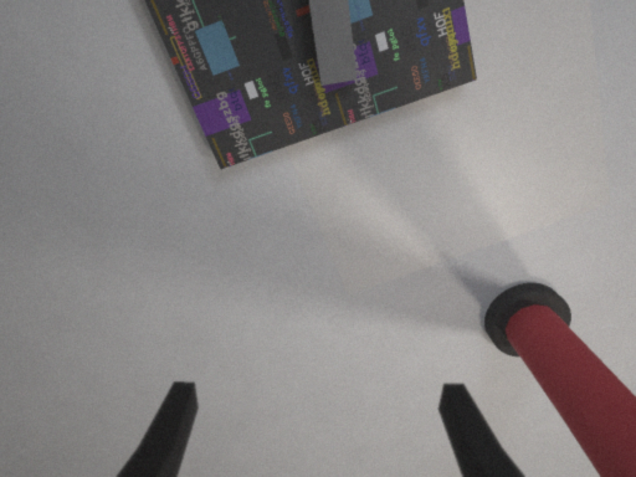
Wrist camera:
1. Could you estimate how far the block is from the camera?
~12.1 in
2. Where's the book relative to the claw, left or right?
left
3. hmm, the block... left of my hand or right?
right
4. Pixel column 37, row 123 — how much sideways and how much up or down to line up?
9.8 in to the left, 0.5 in up
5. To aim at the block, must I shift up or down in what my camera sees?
up
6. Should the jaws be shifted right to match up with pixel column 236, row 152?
no
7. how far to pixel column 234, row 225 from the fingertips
~13.0 in
